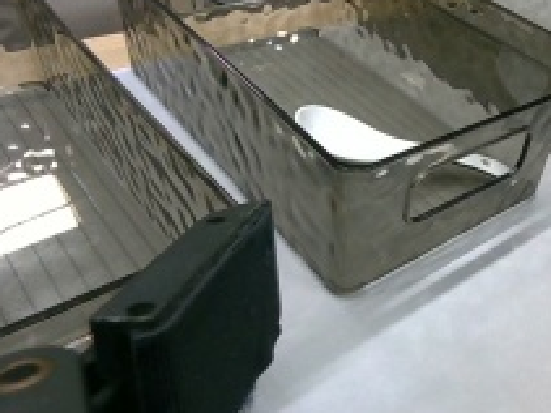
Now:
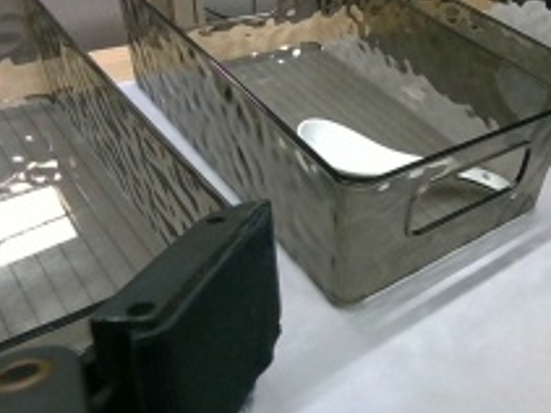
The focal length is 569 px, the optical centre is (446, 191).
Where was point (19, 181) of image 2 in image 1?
[15, 170]
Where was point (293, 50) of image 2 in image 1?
[291, 37]
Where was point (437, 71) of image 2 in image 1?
[436, 57]
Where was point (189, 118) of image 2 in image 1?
[185, 105]
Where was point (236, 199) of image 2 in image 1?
[233, 187]
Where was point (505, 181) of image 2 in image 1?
[505, 168]
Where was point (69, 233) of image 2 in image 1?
[68, 224]
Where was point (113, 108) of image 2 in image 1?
[108, 95]
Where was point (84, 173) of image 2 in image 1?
[81, 162]
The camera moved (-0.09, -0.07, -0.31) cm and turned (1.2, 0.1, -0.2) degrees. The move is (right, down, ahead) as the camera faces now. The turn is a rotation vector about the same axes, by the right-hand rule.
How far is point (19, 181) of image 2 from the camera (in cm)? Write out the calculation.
In image 1: (15, 170)
Lens distortion: too large to triangulate
Estimated depth ≈ 29.7 cm
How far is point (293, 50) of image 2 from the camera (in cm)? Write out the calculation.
In image 1: (291, 37)
Lens distortion: small
Without the rotation = (291, 37) rotated by (-1.2, -0.1, 0.2) degrees = (291, 49)
Parallax in x = 291 - 293 = -2 px, too small to triangulate
Estimated depth ≈ 46.9 cm
